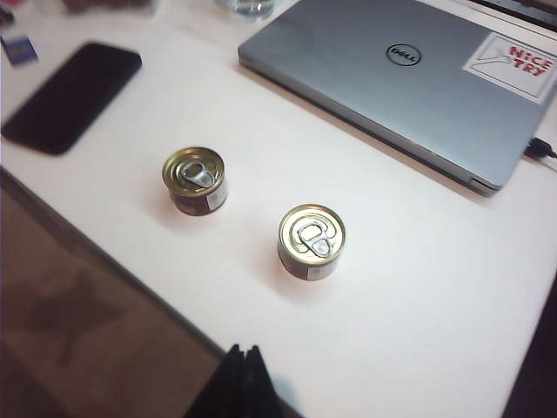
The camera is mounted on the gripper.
(1) Verify: the point at (298, 322) has smaller depth from the camera than the point at (461, 36). Format: JSON
Solution: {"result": true}
(2) Verify: the point at (426, 266) has smaller depth from the camera than the point at (116, 160). Format: JSON
Solution: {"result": true}
(3) Verify: the point at (308, 367) has smaller depth from the camera than the point at (37, 64). Format: JSON
Solution: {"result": true}
(4) What is the depth value of the point at (513, 90) in meters? Format: JSON
Solution: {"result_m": 0.429}
(5) How far is the point at (461, 36) away from the point at (308, 367) in meters? Format: JSON
Solution: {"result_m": 0.420}
